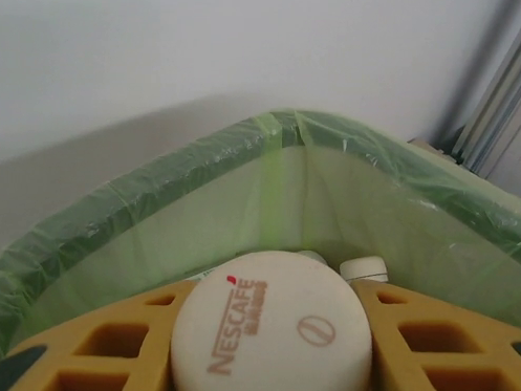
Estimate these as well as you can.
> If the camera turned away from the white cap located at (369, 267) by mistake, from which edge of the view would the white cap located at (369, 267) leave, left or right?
Right.
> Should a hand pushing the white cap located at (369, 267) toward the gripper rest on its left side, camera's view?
No.
